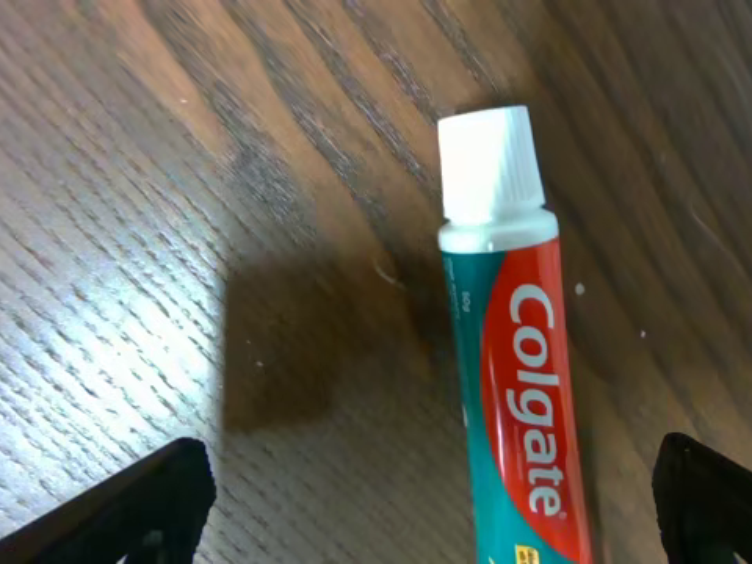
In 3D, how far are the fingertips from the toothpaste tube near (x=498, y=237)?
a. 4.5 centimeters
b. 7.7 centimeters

a

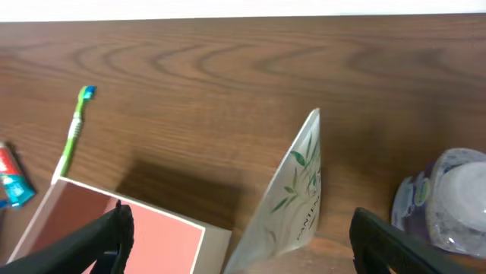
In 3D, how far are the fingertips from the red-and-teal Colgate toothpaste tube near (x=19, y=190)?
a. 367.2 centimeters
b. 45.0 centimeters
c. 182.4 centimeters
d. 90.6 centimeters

b

